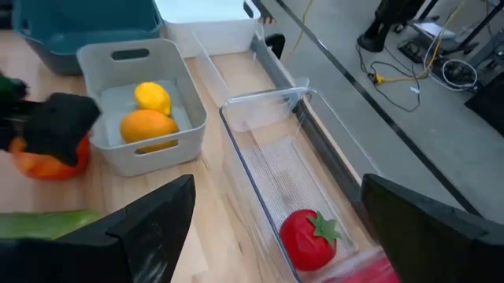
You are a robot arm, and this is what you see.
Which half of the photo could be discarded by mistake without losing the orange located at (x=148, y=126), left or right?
Right
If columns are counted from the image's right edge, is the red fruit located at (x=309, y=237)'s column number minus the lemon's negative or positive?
Negative
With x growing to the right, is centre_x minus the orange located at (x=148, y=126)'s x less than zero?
No
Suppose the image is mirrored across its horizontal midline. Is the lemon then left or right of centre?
Left
